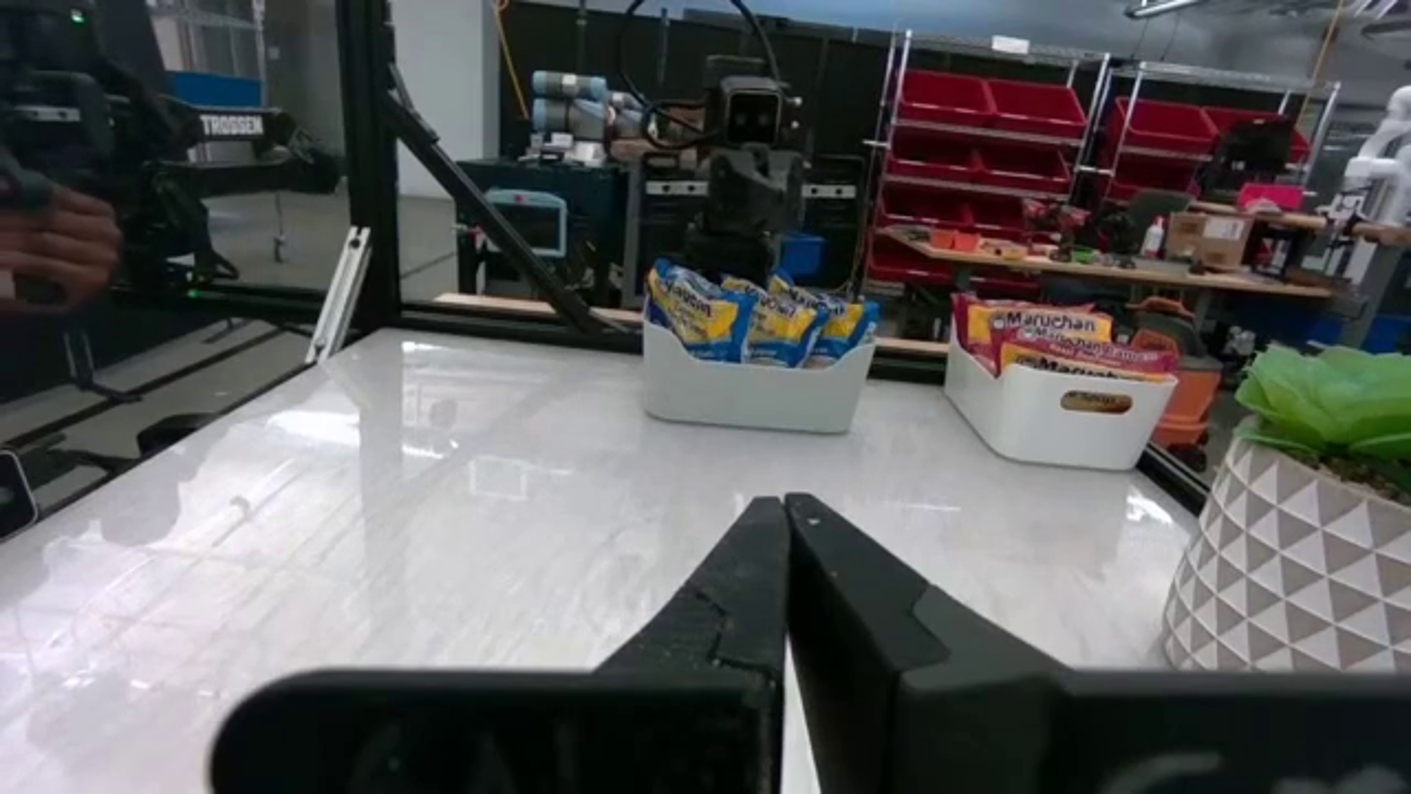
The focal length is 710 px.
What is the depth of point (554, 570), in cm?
38.3
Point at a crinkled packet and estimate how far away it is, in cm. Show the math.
Pixel: (702, 309)
Edges: (649, 296), (748, 334)
Span in the image = sqrt((748 - 649)^2 + (334 - 296)^2) = 106 px
Physical span ≈ 8.5 cm
Depth = focal length * physical span / span in the image = 710 * 8.5 / 106 = 56.9 cm
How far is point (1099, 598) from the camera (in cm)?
41.1
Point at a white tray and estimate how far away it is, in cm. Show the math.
Pixel: (741, 395)
Edges: (644, 370), (861, 391)
Span in the image = sqrt((861 - 644)^2 + (391 - 370)^2) = 218 px
Physical span ≈ 17.9 cm
Depth = focal length * physical span / span in the image = 710 * 17.9 / 218 = 58.3 cm
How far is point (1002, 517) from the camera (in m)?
0.49
